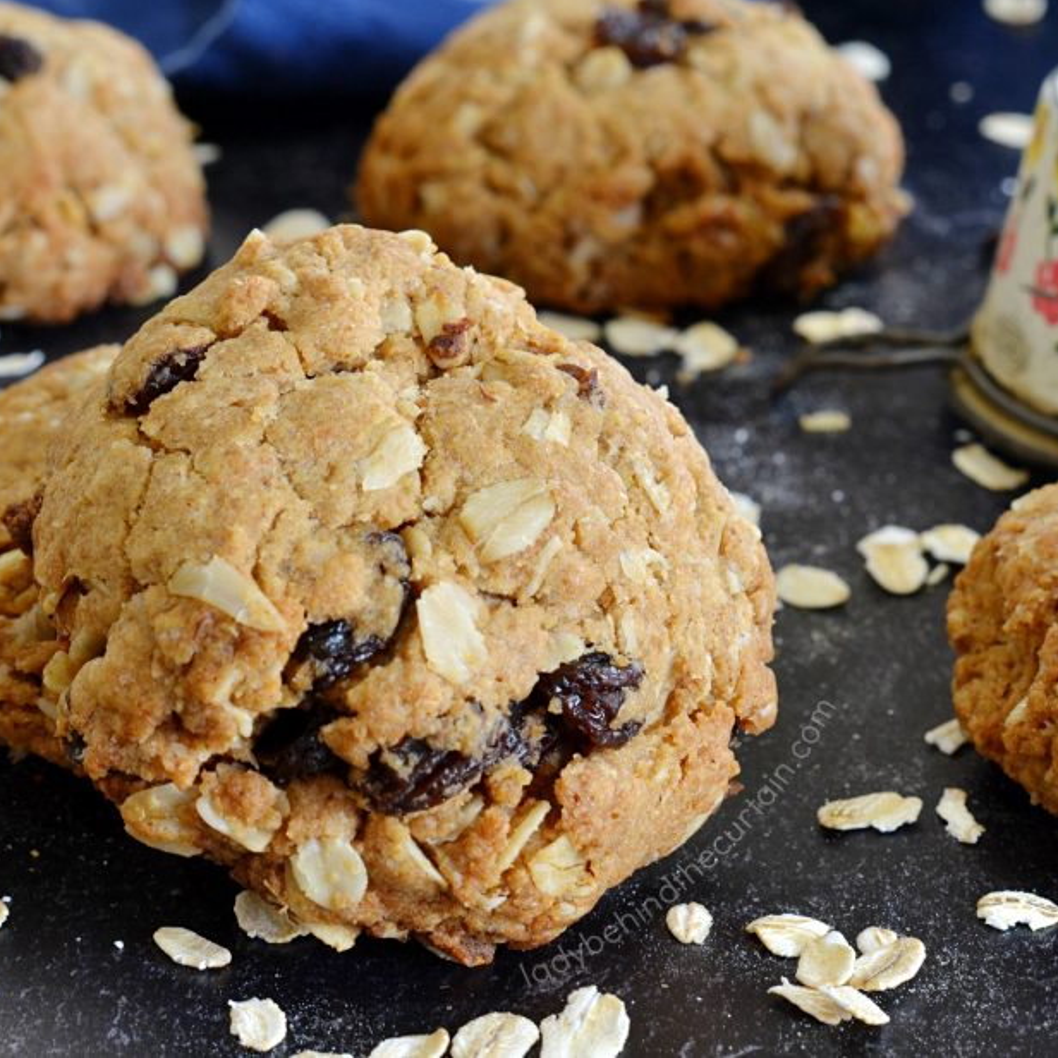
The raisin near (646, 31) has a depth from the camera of 44.3cm.
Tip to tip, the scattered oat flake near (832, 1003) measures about 1.2cm.
